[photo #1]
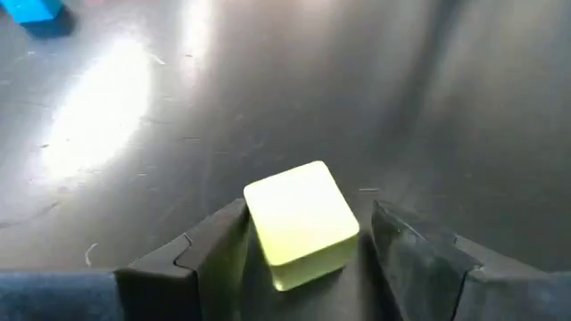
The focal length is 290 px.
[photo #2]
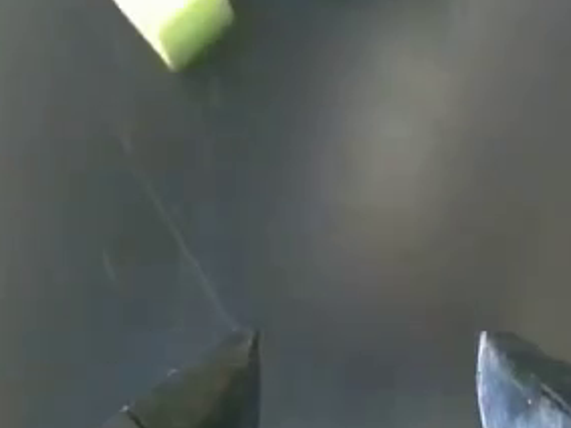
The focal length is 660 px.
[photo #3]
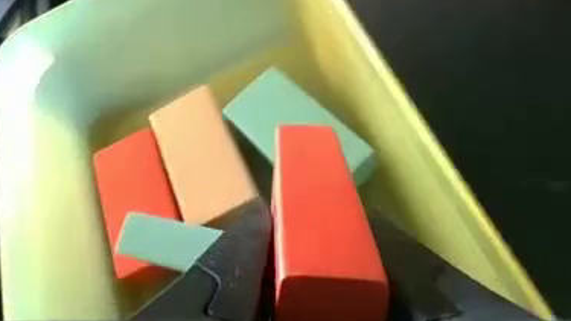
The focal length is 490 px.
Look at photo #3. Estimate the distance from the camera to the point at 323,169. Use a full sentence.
The camera is separated from the point at 323,169 by 9.3 centimetres.

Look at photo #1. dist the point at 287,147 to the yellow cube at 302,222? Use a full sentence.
The distance separating the point at 287,147 and the yellow cube at 302,222 is roughly 6.6 centimetres.

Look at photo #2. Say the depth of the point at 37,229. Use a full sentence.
The image puts the point at 37,229 at a depth of 23.0 centimetres.

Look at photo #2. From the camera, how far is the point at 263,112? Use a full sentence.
Seen from the camera, the point at 263,112 lies at a depth of 22.8 centimetres.

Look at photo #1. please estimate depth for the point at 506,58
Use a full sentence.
The camera sees the point at 506,58 at a depth of 19.3 centimetres.

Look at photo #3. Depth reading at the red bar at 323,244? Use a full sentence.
The depth of the red bar at 323,244 is 7.2 centimetres.

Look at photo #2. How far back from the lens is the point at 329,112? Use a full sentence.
Relative to the camera, the point at 329,112 sits at a depth of 22.5 centimetres.

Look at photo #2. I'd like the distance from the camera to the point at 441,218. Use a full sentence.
The point at 441,218 is at a depth of 21.7 centimetres.

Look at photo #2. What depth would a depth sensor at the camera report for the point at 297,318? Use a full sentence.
The z-distance from the camera to the point at 297,318 is 21.7 centimetres.

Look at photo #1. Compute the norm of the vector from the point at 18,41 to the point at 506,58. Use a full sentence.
The distance separating the point at 18,41 and the point at 506,58 is roughly 36.3 centimetres.

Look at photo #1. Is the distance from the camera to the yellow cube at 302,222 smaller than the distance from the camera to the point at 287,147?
yes

